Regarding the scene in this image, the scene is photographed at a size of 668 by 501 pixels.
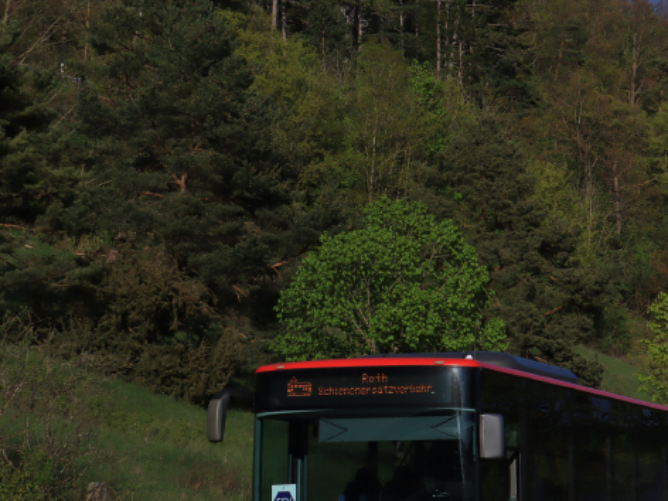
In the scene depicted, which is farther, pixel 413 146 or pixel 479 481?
pixel 413 146

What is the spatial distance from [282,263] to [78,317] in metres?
8.88

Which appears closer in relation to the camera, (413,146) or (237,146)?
(237,146)

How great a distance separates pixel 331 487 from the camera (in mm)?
15708

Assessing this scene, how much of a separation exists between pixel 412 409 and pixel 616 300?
51.6 meters

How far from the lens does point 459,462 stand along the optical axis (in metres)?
15.3

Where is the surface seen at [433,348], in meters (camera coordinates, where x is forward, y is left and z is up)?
(47.42, -3.50, -3.42)

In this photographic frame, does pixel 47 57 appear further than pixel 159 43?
Yes

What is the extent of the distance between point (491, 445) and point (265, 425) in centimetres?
306

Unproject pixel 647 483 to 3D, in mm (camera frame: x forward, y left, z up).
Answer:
(19832, -4621, -3440)

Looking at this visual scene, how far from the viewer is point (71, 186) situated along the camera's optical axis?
4585 centimetres

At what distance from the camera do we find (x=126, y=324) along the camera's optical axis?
46348 mm

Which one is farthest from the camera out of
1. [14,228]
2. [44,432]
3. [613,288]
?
[613,288]

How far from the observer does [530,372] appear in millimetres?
16930

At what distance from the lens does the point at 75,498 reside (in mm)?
20094

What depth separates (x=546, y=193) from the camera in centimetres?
7407

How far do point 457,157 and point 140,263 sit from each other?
21.6 m

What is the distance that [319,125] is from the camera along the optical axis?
70.8 meters

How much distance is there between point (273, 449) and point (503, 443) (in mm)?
2968

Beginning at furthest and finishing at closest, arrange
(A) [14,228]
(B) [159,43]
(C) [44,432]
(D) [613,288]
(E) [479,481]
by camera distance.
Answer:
(D) [613,288] > (B) [159,43] > (A) [14,228] > (C) [44,432] > (E) [479,481]

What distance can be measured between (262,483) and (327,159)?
5379 cm

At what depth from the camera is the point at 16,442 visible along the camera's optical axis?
64.9ft

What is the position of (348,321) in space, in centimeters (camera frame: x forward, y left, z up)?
(4620, -55, -240)
